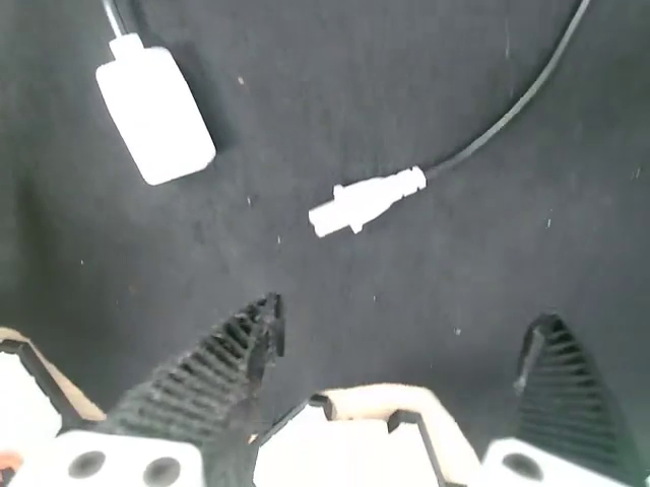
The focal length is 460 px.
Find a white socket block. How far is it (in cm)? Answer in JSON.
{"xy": [154, 114], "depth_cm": 18.5}
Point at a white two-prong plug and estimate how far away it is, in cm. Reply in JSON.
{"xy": [366, 200], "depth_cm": 21.2}
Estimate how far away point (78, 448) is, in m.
0.074
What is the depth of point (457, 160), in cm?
20.5
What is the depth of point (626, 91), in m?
0.190
